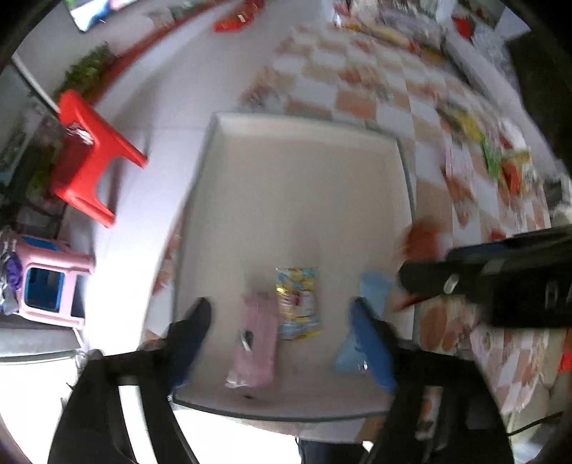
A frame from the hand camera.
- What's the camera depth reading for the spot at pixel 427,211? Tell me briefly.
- I'd say 22.4 centimetres.
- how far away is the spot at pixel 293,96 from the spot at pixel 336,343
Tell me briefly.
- Around 31.3 centimetres, point to point.
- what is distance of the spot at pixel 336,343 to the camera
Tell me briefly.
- Roughly 18.4 centimetres from the viewpoint.
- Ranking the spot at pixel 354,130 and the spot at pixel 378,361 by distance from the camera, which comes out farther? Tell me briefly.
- It's the spot at pixel 354,130.
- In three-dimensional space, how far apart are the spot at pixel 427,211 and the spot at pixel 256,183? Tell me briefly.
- Around 20.6 centimetres, point to point.
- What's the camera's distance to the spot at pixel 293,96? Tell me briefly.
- Roughly 26.1 centimetres from the viewpoint.
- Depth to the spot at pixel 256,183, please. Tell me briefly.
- Maybe 22.0 centimetres.
